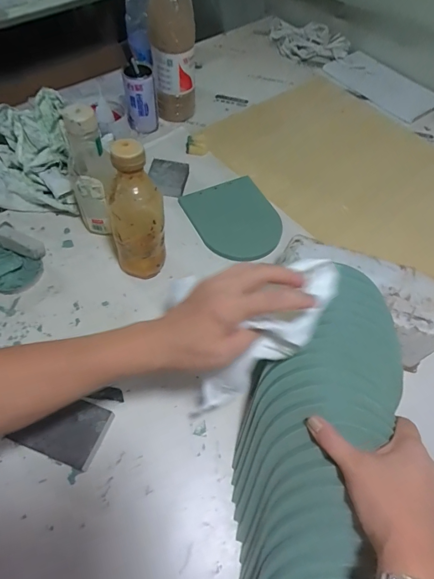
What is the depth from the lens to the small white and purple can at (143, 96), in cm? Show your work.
Edge pixels: (133, 58), (143, 134)
Physical size across the line of sight ~ 15.7 cm
Size in the image = sqrt((143 - 133)**2 + (134 - 58)**2) = 77 px
Focal length ~ 360 px
Depth = focal length * physical size / size in the image = 360 * 15.7 / 77 = 73.4 cm
